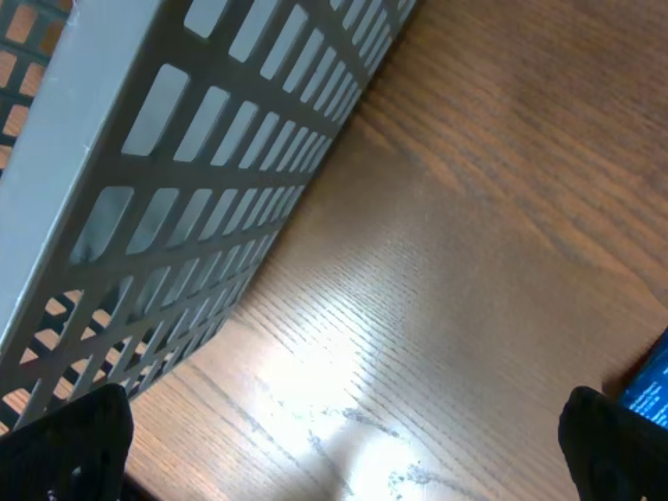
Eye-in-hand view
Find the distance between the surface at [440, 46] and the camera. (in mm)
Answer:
321 mm
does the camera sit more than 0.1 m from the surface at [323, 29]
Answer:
yes
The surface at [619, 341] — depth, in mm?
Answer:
304 mm
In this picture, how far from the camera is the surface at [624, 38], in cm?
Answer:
28.8 cm
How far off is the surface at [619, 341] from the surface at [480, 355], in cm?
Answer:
9.3 cm
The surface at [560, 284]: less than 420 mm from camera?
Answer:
yes
